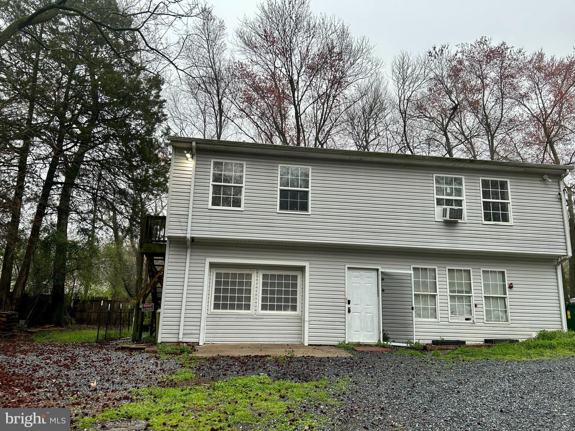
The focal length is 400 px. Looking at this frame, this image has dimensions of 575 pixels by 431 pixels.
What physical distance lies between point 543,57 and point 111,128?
21.9 m

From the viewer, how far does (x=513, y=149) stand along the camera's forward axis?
21.7 m

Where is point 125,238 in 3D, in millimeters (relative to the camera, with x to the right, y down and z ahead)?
(-7862, 1100, 19281)

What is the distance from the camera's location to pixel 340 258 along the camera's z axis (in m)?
11.8

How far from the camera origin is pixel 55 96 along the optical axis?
14.0 metres

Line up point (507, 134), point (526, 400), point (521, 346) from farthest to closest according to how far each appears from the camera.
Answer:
point (507, 134), point (521, 346), point (526, 400)

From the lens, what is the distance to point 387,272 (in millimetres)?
12125

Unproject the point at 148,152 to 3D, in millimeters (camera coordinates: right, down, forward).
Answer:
(-5760, -2598, 16406)

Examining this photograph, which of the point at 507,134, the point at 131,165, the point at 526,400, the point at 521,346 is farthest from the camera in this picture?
the point at 507,134

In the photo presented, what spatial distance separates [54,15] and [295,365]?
10316mm

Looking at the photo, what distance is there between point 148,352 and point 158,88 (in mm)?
12197

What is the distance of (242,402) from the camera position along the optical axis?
564 cm

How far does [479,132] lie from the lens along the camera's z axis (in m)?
22.2

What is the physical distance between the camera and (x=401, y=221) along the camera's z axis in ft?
39.5

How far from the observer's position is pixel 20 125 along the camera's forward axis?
406 inches

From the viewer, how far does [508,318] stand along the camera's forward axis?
40.0ft

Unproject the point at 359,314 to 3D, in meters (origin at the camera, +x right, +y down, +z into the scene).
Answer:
(2.12, 2.92, 11.66)

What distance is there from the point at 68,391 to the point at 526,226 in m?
12.9

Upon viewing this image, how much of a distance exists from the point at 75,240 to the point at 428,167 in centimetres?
1470

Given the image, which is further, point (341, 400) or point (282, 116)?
point (282, 116)

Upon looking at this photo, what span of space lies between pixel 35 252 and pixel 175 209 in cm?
846

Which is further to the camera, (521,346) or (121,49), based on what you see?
(121,49)

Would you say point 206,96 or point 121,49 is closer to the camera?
point 121,49
